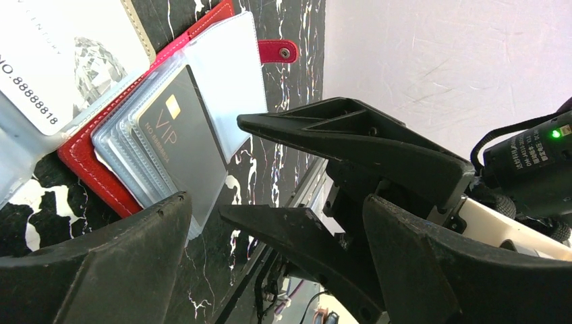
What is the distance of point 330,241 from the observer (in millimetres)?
198

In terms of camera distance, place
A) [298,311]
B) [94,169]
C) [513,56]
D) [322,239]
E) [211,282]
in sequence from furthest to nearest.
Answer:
[298,311], [513,56], [211,282], [322,239], [94,169]

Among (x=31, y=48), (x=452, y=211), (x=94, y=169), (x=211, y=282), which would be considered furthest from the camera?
(x=211, y=282)

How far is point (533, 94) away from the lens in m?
0.497

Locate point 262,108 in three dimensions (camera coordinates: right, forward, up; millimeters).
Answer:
(-16, 260, 50)

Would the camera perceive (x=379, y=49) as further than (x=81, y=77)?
Yes

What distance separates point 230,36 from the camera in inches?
7.78

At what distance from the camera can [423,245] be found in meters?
0.087

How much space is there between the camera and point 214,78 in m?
0.185

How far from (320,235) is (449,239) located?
0.119 m

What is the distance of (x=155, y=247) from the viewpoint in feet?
0.352

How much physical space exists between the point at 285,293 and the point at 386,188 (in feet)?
1.175

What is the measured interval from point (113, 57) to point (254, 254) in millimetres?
264

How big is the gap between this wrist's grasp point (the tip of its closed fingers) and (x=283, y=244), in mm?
48

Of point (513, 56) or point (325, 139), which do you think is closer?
point (325, 139)

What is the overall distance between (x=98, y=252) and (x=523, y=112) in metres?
0.657

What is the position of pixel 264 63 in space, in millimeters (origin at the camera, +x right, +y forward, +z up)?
(-16, 295, 102)

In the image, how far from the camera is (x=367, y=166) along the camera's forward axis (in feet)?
0.505

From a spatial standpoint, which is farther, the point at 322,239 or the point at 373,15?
the point at 373,15

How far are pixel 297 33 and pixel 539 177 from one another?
312 mm

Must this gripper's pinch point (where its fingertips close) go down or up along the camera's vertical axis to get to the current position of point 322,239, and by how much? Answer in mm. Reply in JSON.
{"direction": "down", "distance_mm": 33}

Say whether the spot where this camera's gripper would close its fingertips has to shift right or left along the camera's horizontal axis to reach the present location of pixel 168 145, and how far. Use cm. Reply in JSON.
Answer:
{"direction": "left", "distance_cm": 5.6}

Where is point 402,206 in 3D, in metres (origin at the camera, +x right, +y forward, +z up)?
(0.073, 0.174, -0.025)

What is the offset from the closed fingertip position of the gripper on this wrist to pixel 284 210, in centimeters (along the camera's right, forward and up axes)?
(0.5, 6.5, -1.6)

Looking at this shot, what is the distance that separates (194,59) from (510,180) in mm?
205

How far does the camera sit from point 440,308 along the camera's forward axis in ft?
0.258

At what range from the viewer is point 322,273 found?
0.179 m
